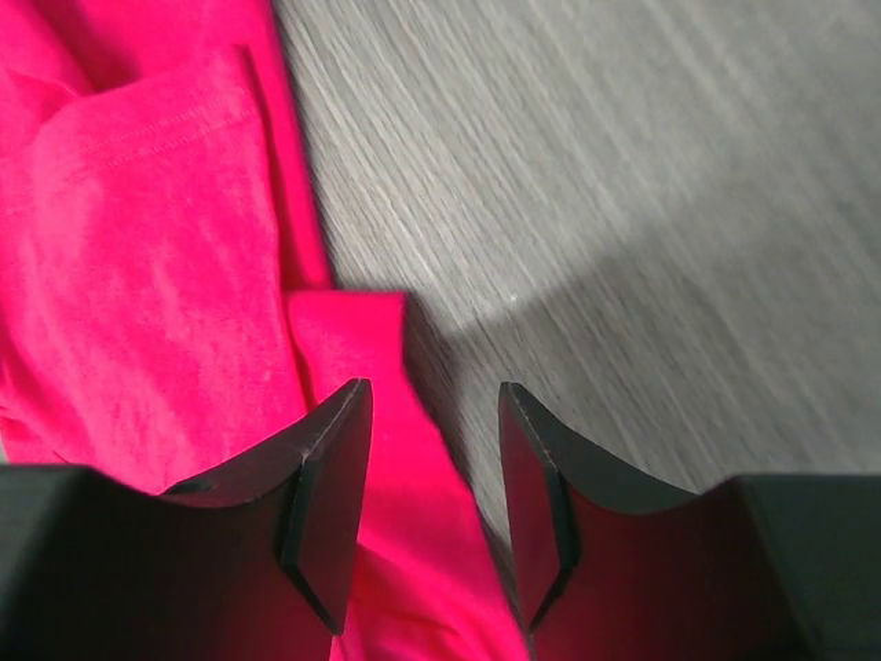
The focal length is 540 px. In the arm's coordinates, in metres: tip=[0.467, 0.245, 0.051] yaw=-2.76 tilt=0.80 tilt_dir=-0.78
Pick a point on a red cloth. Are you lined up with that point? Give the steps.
Red cloth: pixel (163, 344)
Spot straight below the gripper: (466, 373)
Gap right in the image ~ -0.113 m
Gap up in the image ~ 0.004 m
Image right, in the arm's axes = (cos(yaw), sin(yaw)) = (cos(-2.76), sin(-2.76)) = (-0.928, -0.372)
Image up, in the arm's axes = (-sin(yaw), cos(yaw)) = (0.372, -0.928)
Move = gap right * image right + gap up * image up = -0.113 * (-0.928, -0.372) + 0.004 * (0.372, -0.928) = (0.106, 0.038) m
New position = tip + move = (0.467, 0.245) + (0.106, 0.038) = (0.573, 0.283) m
Length of the move = sqrt(0.106**2 + 0.038**2) = 0.113 m
Lined up (within 0.02 m)? 0.113 >= 0.02, so no
